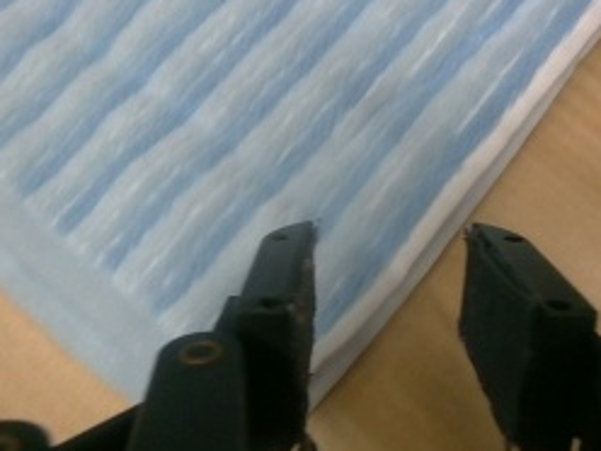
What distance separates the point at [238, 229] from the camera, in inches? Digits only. 6.2
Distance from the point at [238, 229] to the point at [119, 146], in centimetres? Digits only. 4.7
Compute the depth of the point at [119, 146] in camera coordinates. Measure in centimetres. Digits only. 16.9
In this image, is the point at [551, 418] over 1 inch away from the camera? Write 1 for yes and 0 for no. 1
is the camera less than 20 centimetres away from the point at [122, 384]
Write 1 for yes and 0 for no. 1
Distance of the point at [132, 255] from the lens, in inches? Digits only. 6.3
